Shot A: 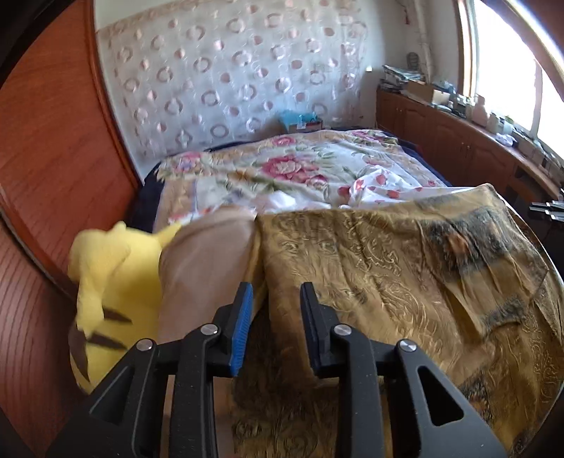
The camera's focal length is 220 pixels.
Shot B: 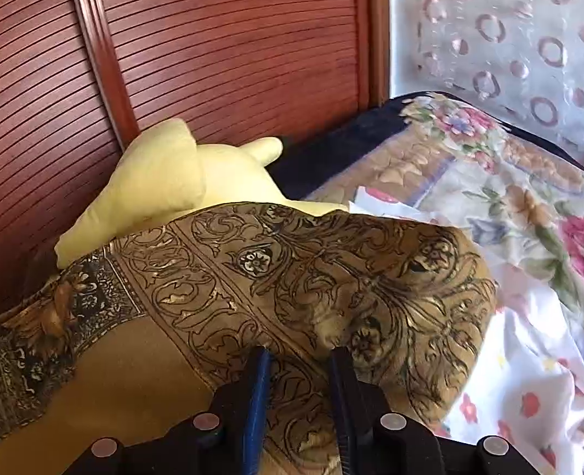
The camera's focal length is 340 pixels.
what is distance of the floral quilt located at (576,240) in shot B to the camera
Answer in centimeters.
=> 59.5cm
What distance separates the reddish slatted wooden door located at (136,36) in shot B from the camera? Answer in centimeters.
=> 50.9cm
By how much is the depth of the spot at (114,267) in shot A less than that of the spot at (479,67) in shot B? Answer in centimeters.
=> 113.5cm
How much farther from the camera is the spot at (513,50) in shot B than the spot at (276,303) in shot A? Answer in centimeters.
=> 106.1cm
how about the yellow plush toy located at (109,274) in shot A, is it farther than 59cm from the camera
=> no
